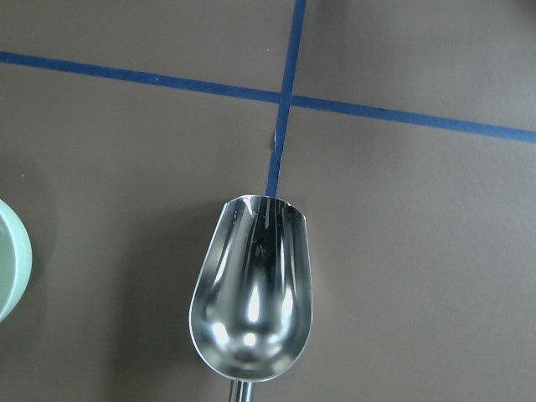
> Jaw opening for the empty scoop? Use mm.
roughly 97 mm
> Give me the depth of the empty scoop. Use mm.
roughly 319 mm
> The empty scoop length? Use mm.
roughly 149 mm
